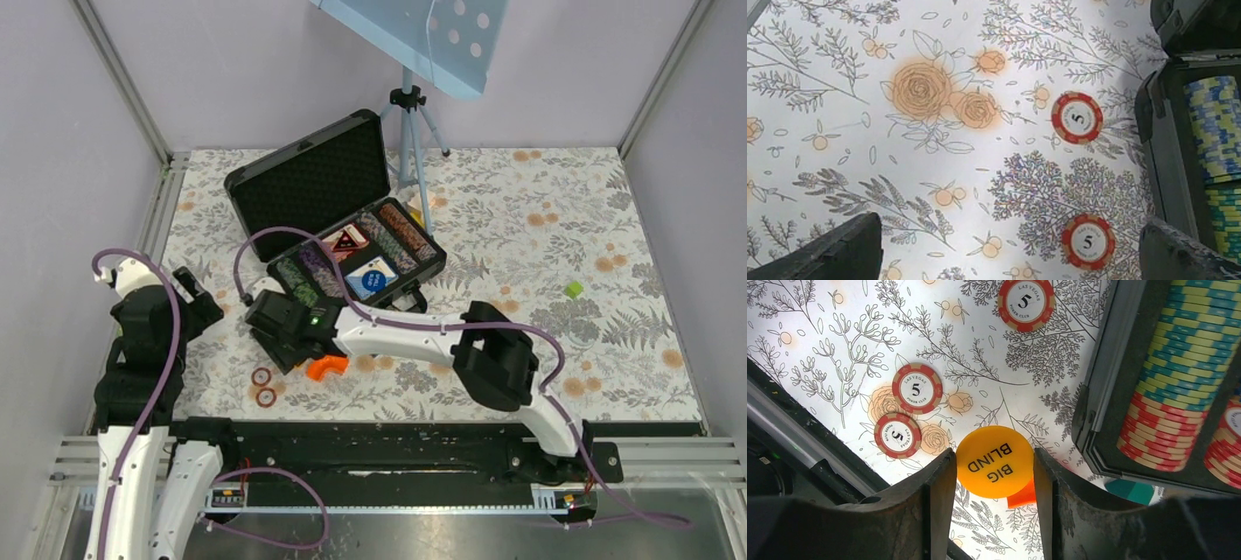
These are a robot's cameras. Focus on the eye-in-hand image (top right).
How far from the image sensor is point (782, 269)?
9.9 centimetres

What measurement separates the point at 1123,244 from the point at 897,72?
0.204 meters

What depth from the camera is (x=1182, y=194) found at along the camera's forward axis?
338 mm

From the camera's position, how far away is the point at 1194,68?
1.171 ft

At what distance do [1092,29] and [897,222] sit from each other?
21.0 cm

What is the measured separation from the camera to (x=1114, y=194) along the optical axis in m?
0.382

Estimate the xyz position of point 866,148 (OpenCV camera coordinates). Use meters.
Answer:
(-0.086, 0.006, 0.354)

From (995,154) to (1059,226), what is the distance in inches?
2.67

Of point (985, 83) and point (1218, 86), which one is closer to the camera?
point (1218, 86)

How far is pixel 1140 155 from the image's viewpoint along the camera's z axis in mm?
394

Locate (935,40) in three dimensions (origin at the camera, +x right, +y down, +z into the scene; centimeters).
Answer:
(-4.2, -7.2, 38.2)

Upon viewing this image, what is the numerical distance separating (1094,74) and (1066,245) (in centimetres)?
13.3

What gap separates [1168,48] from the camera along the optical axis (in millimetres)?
343

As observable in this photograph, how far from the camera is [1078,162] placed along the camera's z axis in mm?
382

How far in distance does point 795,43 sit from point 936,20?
9.9cm

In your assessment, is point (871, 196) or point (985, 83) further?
point (985, 83)

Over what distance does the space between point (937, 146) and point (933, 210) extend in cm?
4.5

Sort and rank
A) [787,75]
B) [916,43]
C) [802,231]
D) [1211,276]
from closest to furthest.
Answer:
[1211,276] < [802,231] < [787,75] < [916,43]

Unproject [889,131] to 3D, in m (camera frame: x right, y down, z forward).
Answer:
(-0.071, -0.005, 0.360)

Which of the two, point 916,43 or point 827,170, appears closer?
point 827,170

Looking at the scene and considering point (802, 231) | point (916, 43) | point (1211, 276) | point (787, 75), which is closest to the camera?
point (1211, 276)

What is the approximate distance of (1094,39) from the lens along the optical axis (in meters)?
0.409

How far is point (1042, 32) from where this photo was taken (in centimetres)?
40.2
